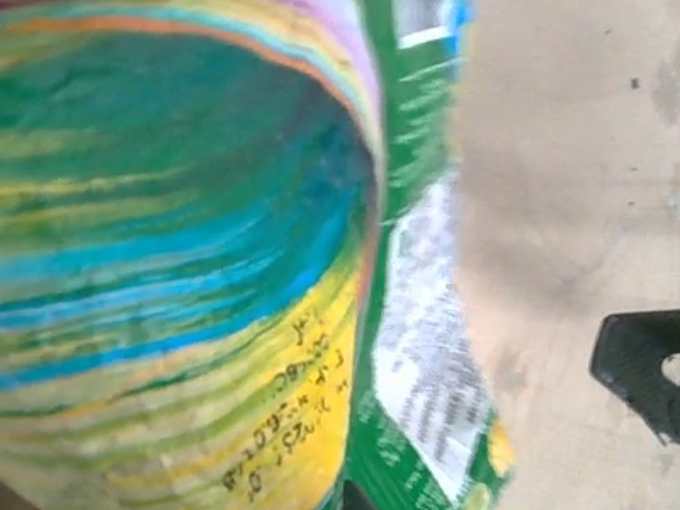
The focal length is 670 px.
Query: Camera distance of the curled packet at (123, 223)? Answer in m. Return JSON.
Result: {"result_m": 0.051}
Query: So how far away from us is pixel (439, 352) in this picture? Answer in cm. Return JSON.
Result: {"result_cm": 13.6}
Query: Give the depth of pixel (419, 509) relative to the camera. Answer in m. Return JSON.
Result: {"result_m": 0.117}
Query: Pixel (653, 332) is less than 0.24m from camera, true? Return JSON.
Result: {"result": true}
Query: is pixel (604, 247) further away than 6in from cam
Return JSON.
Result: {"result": true}
